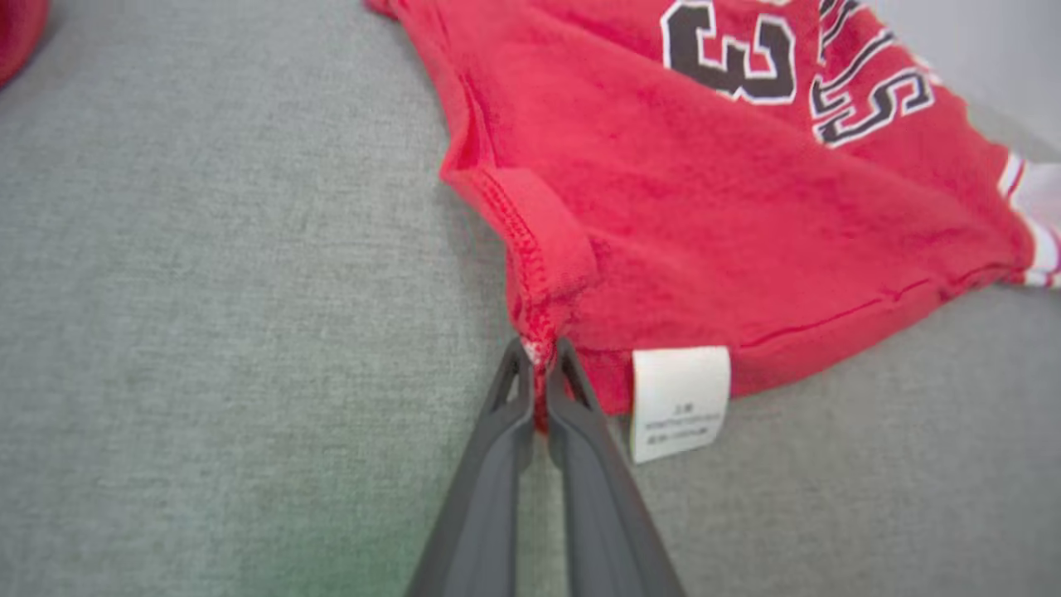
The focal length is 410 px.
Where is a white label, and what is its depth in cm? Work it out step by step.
Location: (680, 403)
Edges: (680, 348), (680, 452)
Span in pixels = 452 − 348 = 104 px
True span ≈ 2.8 cm
Distance = focal length × true span ÷ span in pixels = 410 × 2.8 ÷ 104 = 11.0 cm
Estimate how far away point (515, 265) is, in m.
0.103
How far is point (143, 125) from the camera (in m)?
0.126
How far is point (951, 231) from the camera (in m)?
0.151
